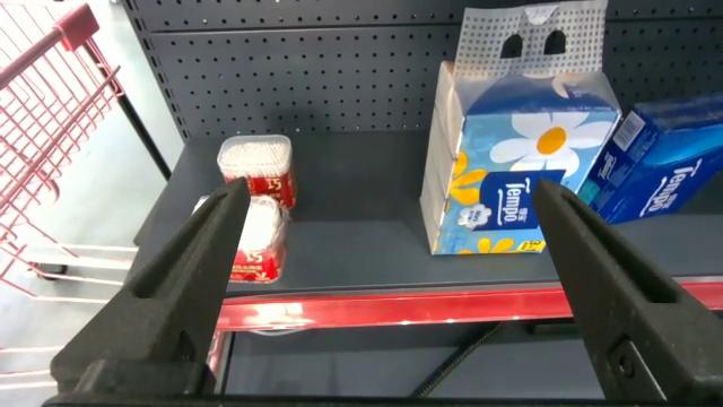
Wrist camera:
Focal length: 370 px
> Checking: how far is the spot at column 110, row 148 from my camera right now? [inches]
53.6 in
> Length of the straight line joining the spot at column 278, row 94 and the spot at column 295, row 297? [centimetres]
31.2 cm
